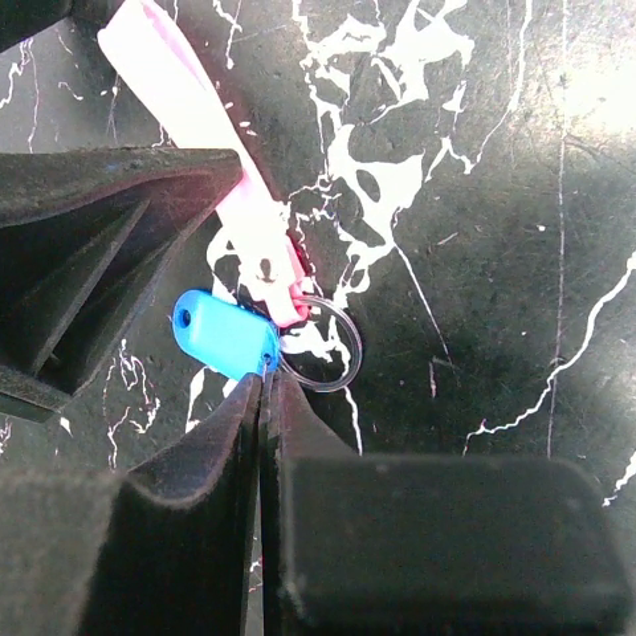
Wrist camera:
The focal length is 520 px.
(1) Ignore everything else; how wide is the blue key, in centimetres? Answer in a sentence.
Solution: From the image, the width of the blue key is estimated at 2.1 cm.
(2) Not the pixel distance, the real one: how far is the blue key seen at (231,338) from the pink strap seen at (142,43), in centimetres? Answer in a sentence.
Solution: The direct distance between the blue key seen at (231,338) and the pink strap seen at (142,43) works out to 8.9 cm.
